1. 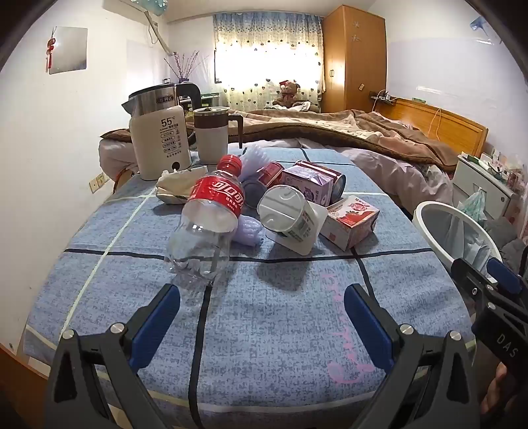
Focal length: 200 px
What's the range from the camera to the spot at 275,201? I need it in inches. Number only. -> 7.5
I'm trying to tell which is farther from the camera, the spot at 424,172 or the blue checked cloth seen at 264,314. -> spot at 424,172
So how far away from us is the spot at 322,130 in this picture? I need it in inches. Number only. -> 27.7
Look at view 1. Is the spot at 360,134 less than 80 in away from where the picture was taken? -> Yes.
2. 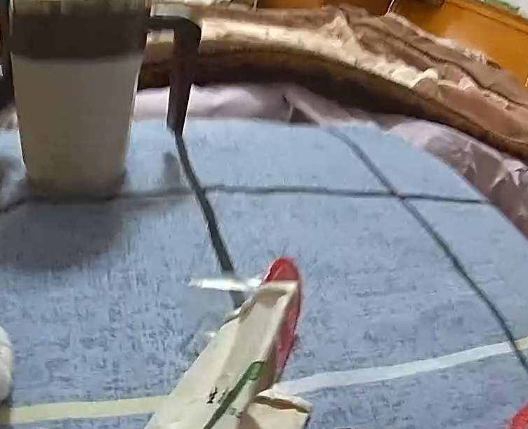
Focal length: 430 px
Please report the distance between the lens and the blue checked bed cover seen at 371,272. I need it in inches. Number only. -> 9.6
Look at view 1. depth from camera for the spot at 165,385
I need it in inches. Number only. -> 4.3
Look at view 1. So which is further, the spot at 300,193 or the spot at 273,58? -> spot at 273,58
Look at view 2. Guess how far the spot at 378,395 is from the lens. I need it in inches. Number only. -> 6.8
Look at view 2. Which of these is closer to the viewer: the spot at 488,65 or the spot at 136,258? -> spot at 136,258
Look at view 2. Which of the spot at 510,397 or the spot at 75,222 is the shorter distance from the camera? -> spot at 510,397
